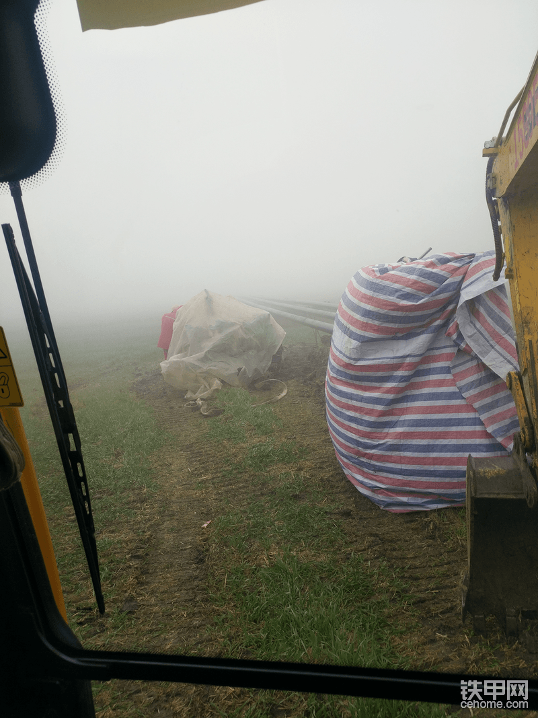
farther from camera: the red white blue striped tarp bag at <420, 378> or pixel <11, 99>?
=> The red white blue striped tarp bag at <420, 378> is farther.
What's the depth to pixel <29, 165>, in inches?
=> 88.5 in, roughly.
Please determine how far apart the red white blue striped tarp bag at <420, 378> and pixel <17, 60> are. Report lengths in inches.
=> My estimate is 130.0 in.
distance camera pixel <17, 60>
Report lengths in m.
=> Pixel <17, 60> sits about 2.126 m away.
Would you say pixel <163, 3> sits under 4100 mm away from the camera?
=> Yep.
